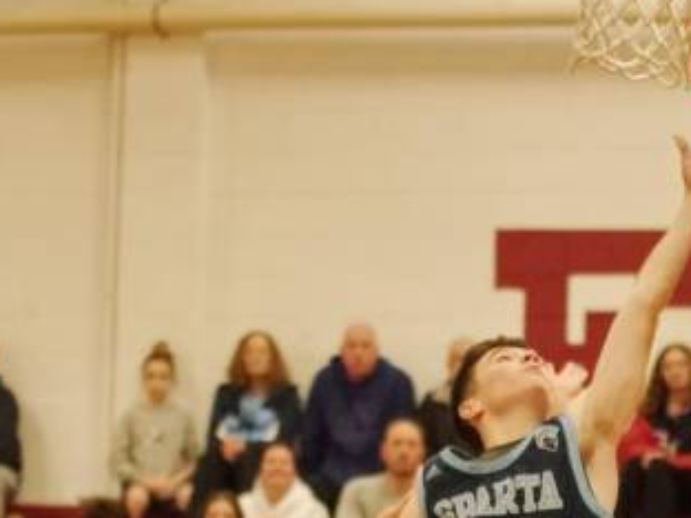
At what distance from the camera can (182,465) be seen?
14.1 meters

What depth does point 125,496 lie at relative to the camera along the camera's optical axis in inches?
540

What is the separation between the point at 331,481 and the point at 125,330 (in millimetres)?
1949

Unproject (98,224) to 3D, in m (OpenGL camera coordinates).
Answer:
(-1.61, 0.22, -14.99)

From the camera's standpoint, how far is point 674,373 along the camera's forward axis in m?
13.3

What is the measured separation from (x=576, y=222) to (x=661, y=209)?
535mm

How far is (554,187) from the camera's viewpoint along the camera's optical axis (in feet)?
47.0

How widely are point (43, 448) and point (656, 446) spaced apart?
4.08m

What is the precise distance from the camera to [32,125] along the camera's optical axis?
15164 millimetres

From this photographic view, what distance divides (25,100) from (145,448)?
102 inches

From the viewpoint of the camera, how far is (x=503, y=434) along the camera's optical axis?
17.6ft

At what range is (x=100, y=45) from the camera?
594 inches

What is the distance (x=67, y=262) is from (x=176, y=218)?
830mm

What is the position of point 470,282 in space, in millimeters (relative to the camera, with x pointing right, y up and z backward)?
(785, -146, -14410)

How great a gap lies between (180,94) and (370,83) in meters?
1.23

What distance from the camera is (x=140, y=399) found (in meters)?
14.6

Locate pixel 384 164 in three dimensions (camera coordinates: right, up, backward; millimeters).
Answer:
(246, 596, -14601)

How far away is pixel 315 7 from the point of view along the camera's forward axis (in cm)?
1460
